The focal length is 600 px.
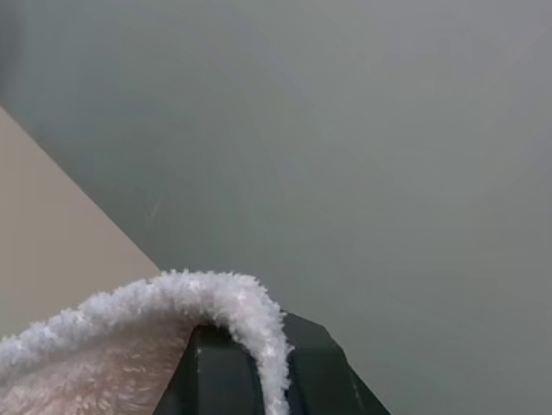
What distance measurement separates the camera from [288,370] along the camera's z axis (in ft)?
0.24

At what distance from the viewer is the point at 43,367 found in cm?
8.0

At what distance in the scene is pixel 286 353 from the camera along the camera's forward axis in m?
0.07

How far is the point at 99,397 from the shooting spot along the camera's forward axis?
8.0cm

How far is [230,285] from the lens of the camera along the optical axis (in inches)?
3.16

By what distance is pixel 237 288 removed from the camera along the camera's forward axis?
0.08 m

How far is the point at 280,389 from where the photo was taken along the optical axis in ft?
0.23

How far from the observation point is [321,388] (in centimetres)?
7.1

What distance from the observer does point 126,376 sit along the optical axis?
8.0cm

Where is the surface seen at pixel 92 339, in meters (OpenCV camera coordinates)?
(-0.025, 0.018, 0.079)

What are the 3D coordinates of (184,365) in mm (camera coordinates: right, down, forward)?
(-11, 20, 73)

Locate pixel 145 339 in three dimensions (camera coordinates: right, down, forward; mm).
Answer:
(-18, 18, 79)
